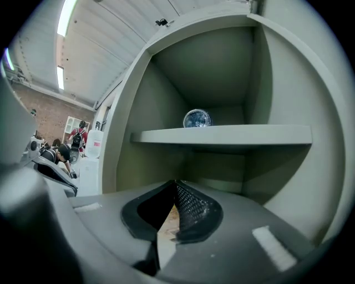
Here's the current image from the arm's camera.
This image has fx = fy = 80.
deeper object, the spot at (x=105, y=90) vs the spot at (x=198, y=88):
The spot at (x=105, y=90)
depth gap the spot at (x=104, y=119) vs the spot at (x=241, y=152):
87.8 in
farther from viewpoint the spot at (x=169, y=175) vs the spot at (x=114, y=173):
The spot at (x=169, y=175)
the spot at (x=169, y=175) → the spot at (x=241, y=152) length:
13.2 in
